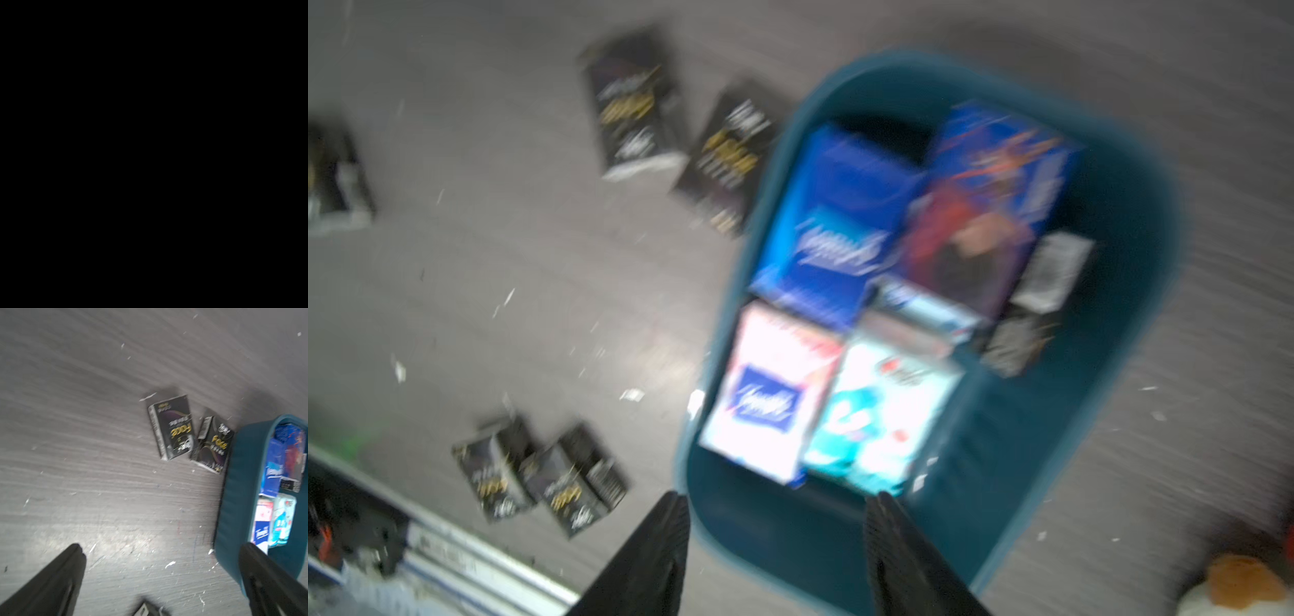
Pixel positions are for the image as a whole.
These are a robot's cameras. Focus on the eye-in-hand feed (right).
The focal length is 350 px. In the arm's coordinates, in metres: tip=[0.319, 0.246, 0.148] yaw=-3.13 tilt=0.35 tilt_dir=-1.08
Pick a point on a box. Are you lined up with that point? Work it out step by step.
Box: at (1108, 320)
Going straight down, the gripper lands at: (812, 395)
Offset right in the picture ≈ 0.126 m
Offset up in the picture ≈ 0.040 m
Picture right, in the arm's axes = (cos(yaw), sin(yaw)) = (cos(-3.13), sin(-3.13)) = (-1.000, -0.012)
Picture up, in the arm's axes = (-sin(yaw), cos(yaw)) = (0.012, -1.000)
Move = offset right × picture right + offset up × picture up = 0.126 × (-1.000, -0.012) + 0.040 × (0.012, -1.000) = (-0.126, -0.042) m
Target = tip + move = (0.319, 0.246) + (-0.126, -0.042) = (0.193, 0.204) m
Length of the move = √((-0.126)² + (-0.042)²) = 0.133 m
Lined up (within 0.02 m)? 0.133 ≥ 0.02, so no
